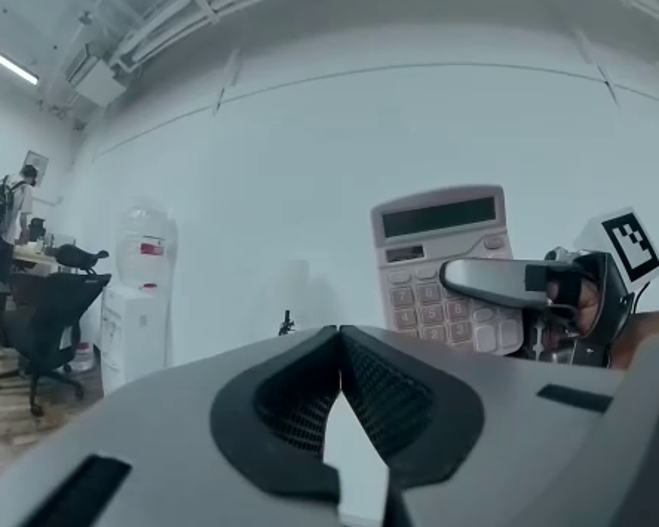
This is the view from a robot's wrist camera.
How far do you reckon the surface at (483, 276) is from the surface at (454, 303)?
3.2 cm.

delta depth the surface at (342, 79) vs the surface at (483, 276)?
79.5 cm.

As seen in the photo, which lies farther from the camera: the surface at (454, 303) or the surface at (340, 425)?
The surface at (340, 425).

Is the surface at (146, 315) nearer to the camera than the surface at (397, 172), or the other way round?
The surface at (397, 172).

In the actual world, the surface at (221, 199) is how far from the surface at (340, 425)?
119.4 cm.

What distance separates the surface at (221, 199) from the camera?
111.3 cm.

